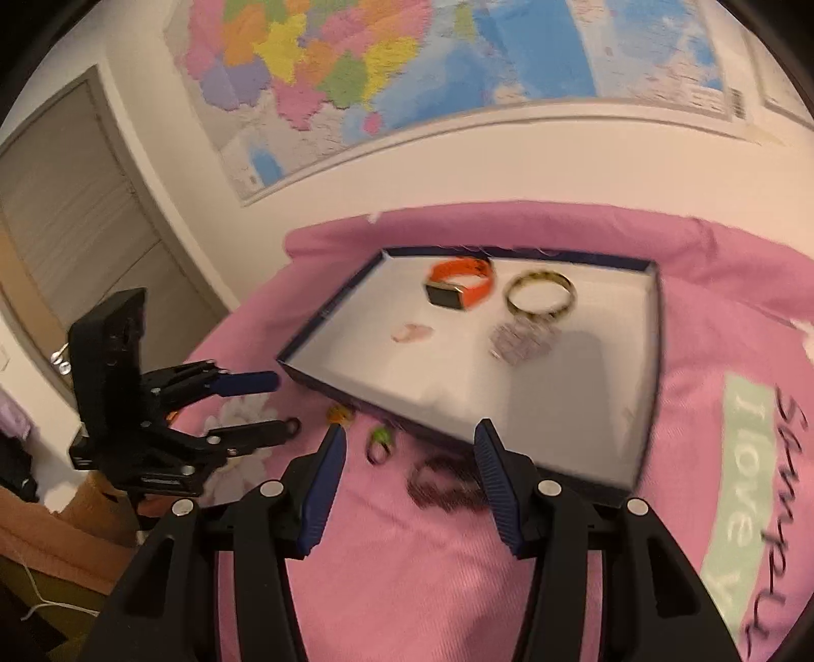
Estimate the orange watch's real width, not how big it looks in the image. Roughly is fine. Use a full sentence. Side to side, the width of the orange watch is about 6 cm.
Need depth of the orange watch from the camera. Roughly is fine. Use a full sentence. The camera is separated from the orange watch by 27 cm.
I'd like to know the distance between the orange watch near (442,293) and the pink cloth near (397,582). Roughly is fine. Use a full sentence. Between the orange watch near (442,293) and the pink cloth near (397,582), the distance is 23 cm.
